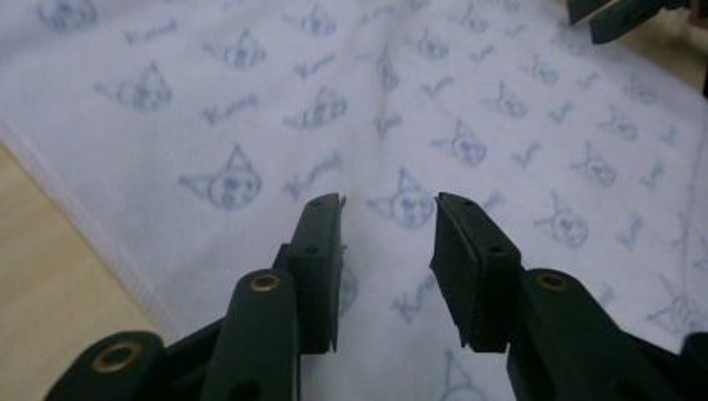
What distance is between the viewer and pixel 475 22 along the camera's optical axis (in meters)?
0.256

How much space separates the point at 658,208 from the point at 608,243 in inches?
2.02

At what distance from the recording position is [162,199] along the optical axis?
0.449 ft

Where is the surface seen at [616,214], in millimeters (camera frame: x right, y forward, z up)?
(142, 194, -7)

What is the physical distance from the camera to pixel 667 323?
0.524 feet

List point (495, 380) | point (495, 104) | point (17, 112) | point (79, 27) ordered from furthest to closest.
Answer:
point (495, 104)
point (79, 27)
point (17, 112)
point (495, 380)

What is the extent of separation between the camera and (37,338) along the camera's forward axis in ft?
0.346

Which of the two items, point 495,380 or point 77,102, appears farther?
point 77,102

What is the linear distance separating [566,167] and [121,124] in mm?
223

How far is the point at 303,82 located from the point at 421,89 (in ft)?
0.224

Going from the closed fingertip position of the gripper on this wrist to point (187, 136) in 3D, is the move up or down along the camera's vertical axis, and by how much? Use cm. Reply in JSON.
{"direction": "up", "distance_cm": 3.4}

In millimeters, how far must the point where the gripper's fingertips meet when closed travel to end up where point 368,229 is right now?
28

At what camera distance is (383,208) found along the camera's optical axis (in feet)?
0.489

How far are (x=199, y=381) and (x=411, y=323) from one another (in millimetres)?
76

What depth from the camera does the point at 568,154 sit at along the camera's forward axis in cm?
20.9

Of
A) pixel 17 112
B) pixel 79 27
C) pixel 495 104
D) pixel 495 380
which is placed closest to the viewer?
pixel 495 380

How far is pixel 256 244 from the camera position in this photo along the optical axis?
125 mm

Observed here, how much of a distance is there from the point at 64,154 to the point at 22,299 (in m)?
0.055

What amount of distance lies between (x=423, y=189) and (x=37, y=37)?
0.185m

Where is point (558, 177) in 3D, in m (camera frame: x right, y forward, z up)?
(0.112, 0.198, 0.013)

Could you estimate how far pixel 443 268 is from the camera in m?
0.093

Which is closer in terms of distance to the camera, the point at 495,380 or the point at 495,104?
the point at 495,380

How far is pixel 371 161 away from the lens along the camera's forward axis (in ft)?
0.544

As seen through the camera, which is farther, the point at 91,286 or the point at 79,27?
the point at 79,27

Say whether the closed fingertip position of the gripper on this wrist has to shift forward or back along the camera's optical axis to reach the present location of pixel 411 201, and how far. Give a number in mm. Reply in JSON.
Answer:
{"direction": "forward", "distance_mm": 44}

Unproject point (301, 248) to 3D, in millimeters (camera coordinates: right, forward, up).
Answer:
(-11, 76, -10)

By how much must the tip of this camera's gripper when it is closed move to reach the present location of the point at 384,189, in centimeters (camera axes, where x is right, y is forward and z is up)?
(0.3, 4.2, 1.2)
